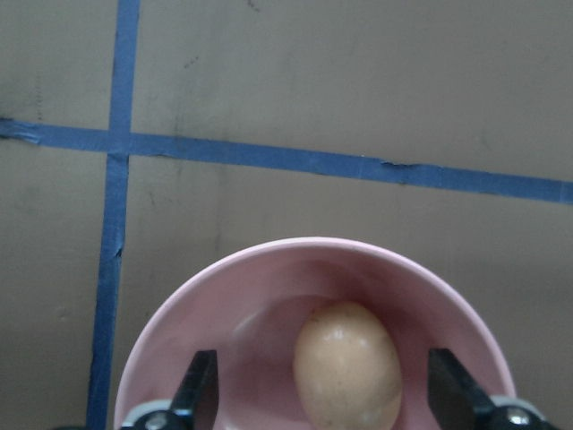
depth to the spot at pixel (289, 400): 18.6 centimetres
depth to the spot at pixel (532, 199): 18.6 centimetres
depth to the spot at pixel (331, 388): 15.5 centimetres
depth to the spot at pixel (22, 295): 19.5 centimetres
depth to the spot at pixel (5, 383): 19.7 centimetres
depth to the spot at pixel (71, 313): 19.5 centimetres
